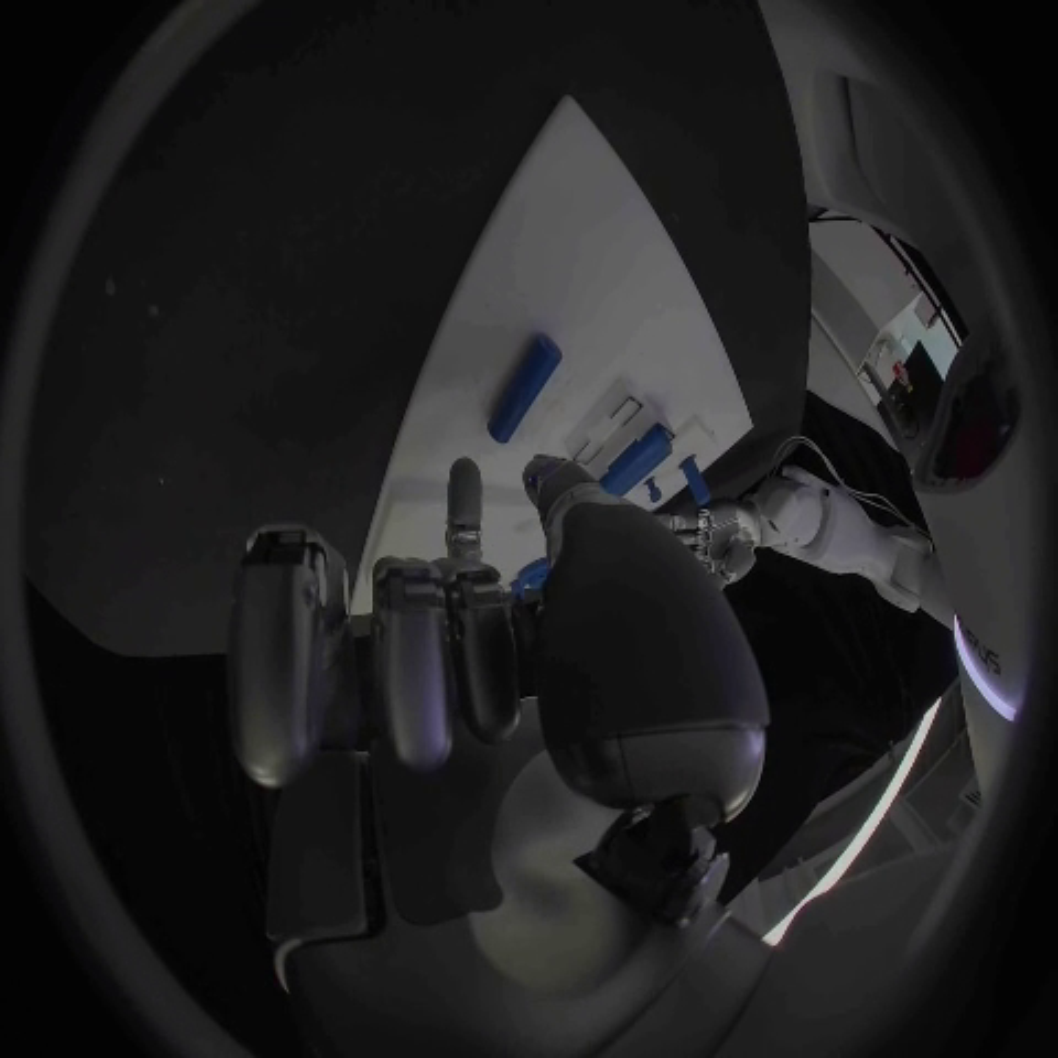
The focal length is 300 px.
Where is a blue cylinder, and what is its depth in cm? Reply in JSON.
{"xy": [541, 358], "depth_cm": 12.9}
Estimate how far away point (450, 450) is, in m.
0.173
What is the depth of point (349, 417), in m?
0.128
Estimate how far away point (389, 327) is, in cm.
10.3
